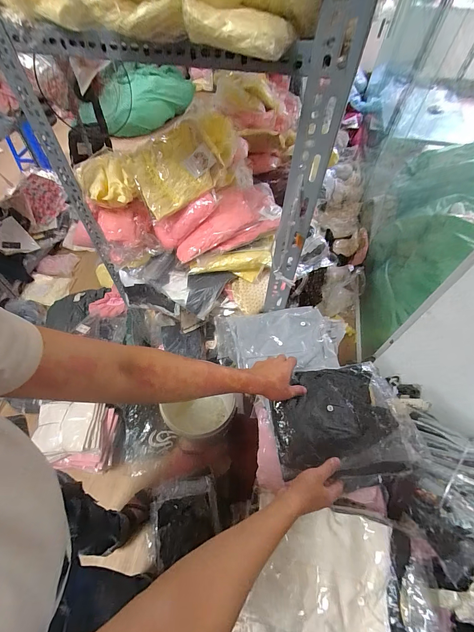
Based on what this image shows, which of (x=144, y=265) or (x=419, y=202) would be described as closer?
(x=144, y=265)

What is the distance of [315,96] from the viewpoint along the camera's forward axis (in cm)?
43.0

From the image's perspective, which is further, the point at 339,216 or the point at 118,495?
the point at 339,216

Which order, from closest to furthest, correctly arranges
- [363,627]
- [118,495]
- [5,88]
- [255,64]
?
1. [255,64]
2. [363,627]
3. [118,495]
4. [5,88]

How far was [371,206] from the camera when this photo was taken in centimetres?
209.1

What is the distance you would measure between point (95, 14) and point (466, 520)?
3.589 feet

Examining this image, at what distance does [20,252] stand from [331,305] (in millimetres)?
1997

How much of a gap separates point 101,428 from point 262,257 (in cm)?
95.2

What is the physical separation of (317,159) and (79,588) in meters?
1.00

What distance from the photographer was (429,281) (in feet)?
5.06

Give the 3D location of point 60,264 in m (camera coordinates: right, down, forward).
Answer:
(-1.210, -0.342, 1.829)

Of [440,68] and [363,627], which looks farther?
[440,68]

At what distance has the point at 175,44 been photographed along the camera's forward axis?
1.342 ft

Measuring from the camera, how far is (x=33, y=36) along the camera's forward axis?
1.453ft

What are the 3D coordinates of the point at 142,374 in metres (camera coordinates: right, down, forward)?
(-0.141, 0.087, 0.398)

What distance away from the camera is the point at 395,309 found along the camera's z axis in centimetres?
159.2

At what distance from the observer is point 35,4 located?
413 millimetres

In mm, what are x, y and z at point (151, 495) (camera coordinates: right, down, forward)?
(-356, 737, 1091)

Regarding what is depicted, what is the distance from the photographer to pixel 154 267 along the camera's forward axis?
86.7 cm

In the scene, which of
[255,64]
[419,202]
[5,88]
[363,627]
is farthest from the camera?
[419,202]

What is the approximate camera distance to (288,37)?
0.37m

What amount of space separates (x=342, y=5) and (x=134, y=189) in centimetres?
56.1

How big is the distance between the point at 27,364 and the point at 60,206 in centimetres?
216.6
